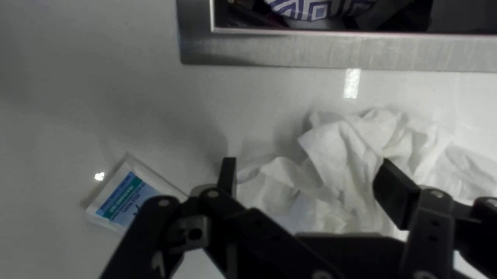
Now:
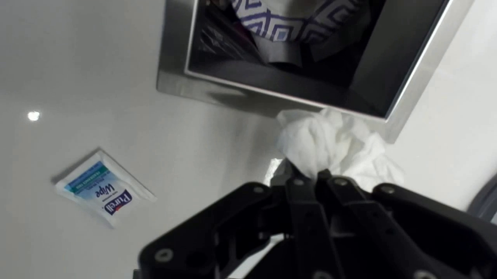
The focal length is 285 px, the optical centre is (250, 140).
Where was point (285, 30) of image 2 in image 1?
[323, 6]
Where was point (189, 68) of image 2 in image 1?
[216, 25]
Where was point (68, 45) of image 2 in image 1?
[70, 26]
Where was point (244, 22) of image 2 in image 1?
[274, 7]
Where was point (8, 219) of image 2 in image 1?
[45, 263]
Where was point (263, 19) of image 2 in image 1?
[295, 0]
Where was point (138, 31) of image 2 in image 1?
out of view
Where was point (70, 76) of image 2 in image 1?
[78, 67]
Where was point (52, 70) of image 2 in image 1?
[58, 63]
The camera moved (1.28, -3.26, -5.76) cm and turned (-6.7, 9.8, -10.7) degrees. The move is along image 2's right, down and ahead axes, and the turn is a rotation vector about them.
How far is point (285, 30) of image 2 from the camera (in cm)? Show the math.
Match in image 1: (323, 6)
Lens distortion: small
With the camera's turn undone = (323, 6) rotated by (6.7, -9.8, 10.7) degrees = (303, -19)
Parallax in y = -19 − 30 = -49 px
Pixels from centre = -19 − 140 = -159 px
Depth = (focal length × move down − pixels from centre × move ahead) ÷ parallax = (285 × (-3.26) − (-159) × (-5.76)) ÷ (-49) = (-929.1 − 915.84) ÷ (-49) = -1844.94 ÷ (-49) = 37.7 cm
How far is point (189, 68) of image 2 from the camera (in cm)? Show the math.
Match in image 1: (216, 25)
Lens distortion: small
With the camera's turn undone = (216, 25) rotated by (6.7, -9.8, 10.7) degrees = (189, -30)
Parallax in y = -30 − 68 = -98 px
Pixels from centre = -30 − 140 = -170 px
Depth = (focal length × move down − pixels from centre × move ahead) ÷ parallax = (285 × (-3.26) − (-170) × (-5.76)) ÷ (-98) = (-929.1 − 979.2) ÷ (-98) = -1908.3 ÷ (-98) = 19.5 cm
